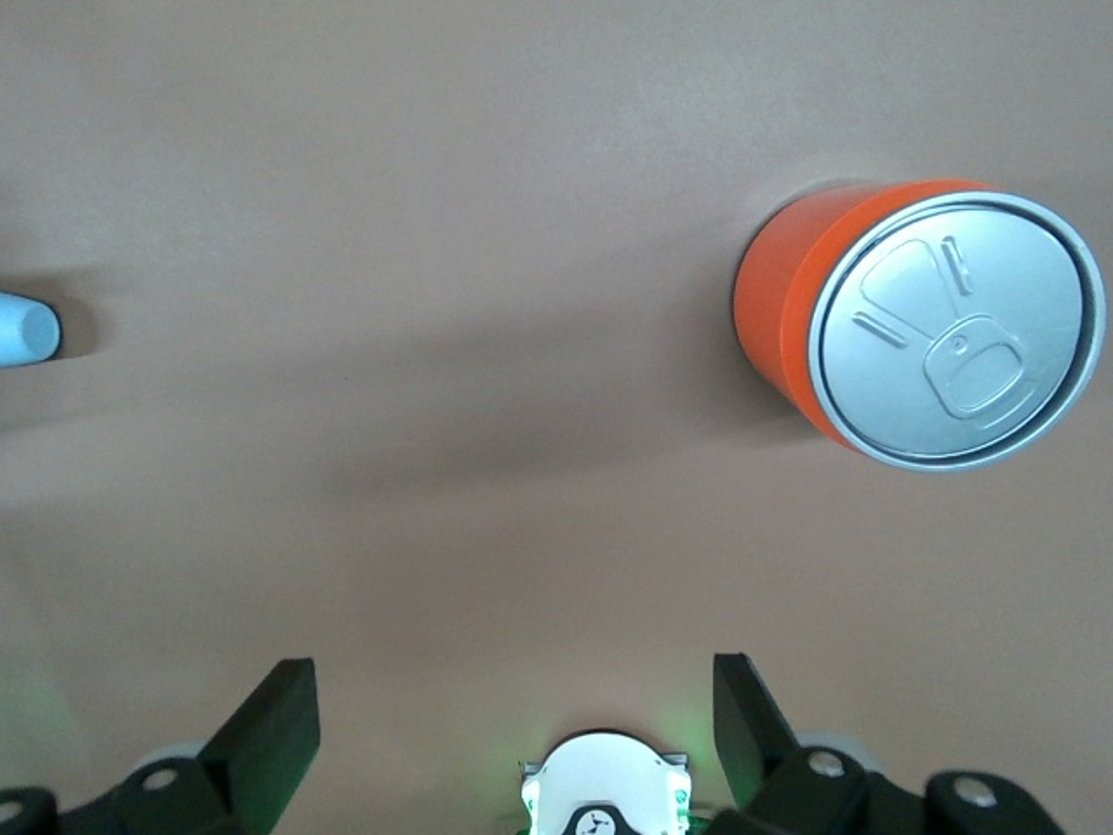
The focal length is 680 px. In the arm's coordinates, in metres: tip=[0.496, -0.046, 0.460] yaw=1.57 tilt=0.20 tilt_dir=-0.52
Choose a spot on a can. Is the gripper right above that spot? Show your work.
Can: pixel (926, 317)
Where the gripper would land: (594, 338)
Gap right in the picture ≈ 0.199 m
Gap up in the picture ≈ 0.048 m
Picture right, in the arm's axes = (cos(yaw), sin(yaw)) = (cos(1.57), sin(1.57)) = (0.001, 1.000)
Picture up, in the arm's axes = (-sin(yaw), cos(yaw)) = (-1.000, 0.001)
Move = gap right * picture right + gap up * picture up = 0.199 * (0.001, 1.000) + 0.048 * (-1.000, 0.001) = (-0.048, 0.199) m
Target = tip + move = (0.496, -0.046) + (-0.048, 0.199) = (0.448, 0.153) m
Length of the move = sqrt((-0.048)^2 + 0.199^2) = 0.205 m
Lined up (within 0.02 m)? 0.205 >= 0.02, so no
